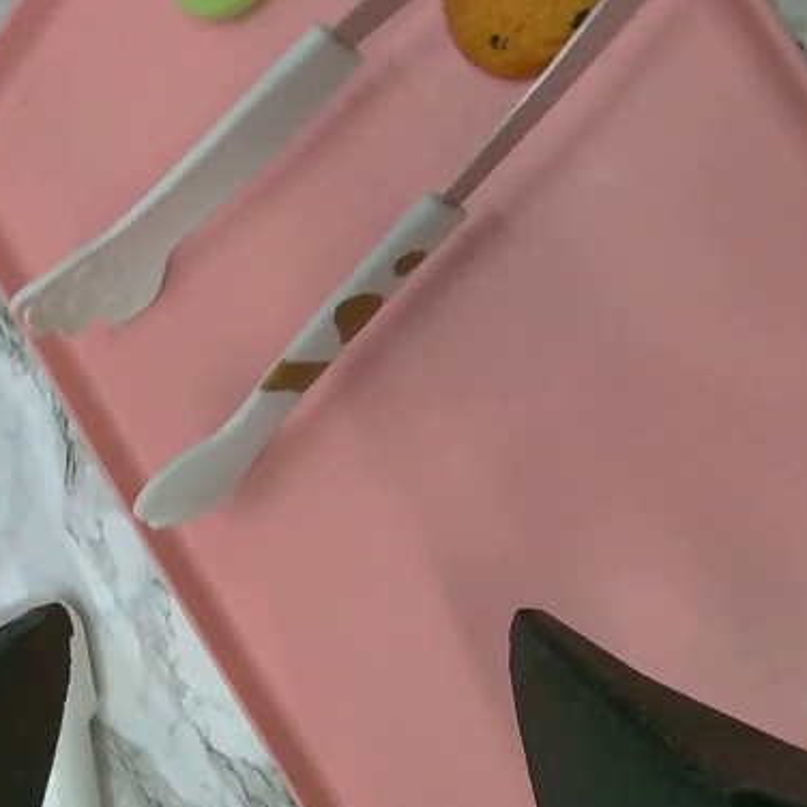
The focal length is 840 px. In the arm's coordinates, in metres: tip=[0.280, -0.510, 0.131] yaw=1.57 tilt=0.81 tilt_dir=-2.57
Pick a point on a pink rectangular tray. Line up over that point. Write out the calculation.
Pink rectangular tray: pixel (679, 406)
Spot straight below the gripper: (485, 521)
Error right in the picture ~ 0.048 m
Error up in the picture ~ 0.034 m
Picture right, in the arm's axes = (cos(yaw), sin(yaw)) = (cos(1.57), sin(1.57)) = (0.001, 1.000)
Picture up, in the arm's axes = (-sin(yaw), cos(yaw)) = (-1.000, 0.001)
Move = error right * picture right + error up * picture up = 0.048 * (0.001, 1.000) + 0.034 * (-1.000, 0.001) = (-0.034, 0.048) m
Goal = tip + move = (0.280, -0.510) + (-0.034, 0.048) = (0.246, -0.462) m
Length of the move = sqrt((-0.034)**2 + 0.048**2) = 0.059 m
Already lined up (within 0.02 m)? 0.059 >= 0.02, so no
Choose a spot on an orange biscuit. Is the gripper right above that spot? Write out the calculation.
Orange biscuit: pixel (514, 39)
Spot straight below the gripper: (485, 521)
Error right in the picture ~ 0.007 m
Error up in the picture ~ 0.119 m
Picture right, in the arm's axes = (cos(yaw), sin(yaw)) = (cos(1.57), sin(1.57)) = (0.001, 1.000)
Picture up, in the arm's axes = (-sin(yaw), cos(yaw)) = (-1.000, 0.001)
Move = error right * picture right + error up * picture up = 0.007 * (0.001, 1.000) + 0.119 * (-1.000, 0.001) = (-0.119, 0.007) m
Goal = tip + move = (0.280, -0.510) + (-0.119, 0.007) = (0.161, -0.503) m
Length of the move = sqrt((-0.119)**2 + 0.007**2) = 0.119 m
Lined up (within 0.02 m)? 0.119 >= 0.02, so no
